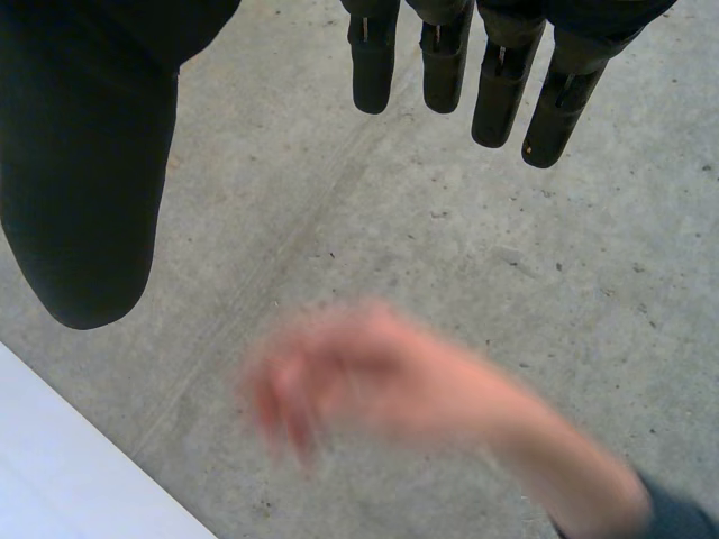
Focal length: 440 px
Find the depth of point (121, 438).
a. 119 centimeters
b. 67 centimeters
b
Give the depth of the concrete floor located at (563, 248) relative to the camera.
a. 178 centimeters
b. 65 centimeters
c. 127 centimeters
d. 91 centimeters
b
How far away from the viewer does point (564, 256) sit?
a. 37 centimeters
b. 65 centimeters
b
Tell me the distance between point (202, 420) and the concrete floor located at (563, 248).
a. 59 centimeters
b. 19 centimeters
c. 40 centimeters
d. 28 centimeters
a
If I'm looking through this camera, how far away is point (337, 44)?
a. 124 centimeters
b. 77 centimeters
b
quick q: point (560, 225) under 90 centimeters from the cam?
a. No
b. Yes
b
